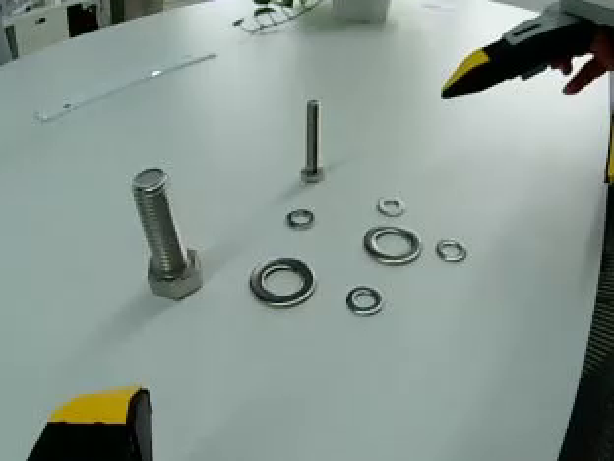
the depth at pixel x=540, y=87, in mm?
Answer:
The camera is 524 millimetres from pixel x=540, y=87.
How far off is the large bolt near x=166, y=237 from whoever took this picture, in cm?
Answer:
20.4 centimetres or so.
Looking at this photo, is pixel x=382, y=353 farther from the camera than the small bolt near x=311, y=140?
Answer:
no
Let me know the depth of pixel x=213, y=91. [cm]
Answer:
It's roughly 47.5 centimetres from the lens.
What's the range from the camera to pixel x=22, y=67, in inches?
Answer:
Looks like 27.3 inches.
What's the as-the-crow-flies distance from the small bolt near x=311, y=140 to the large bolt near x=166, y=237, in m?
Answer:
0.134 metres or so.
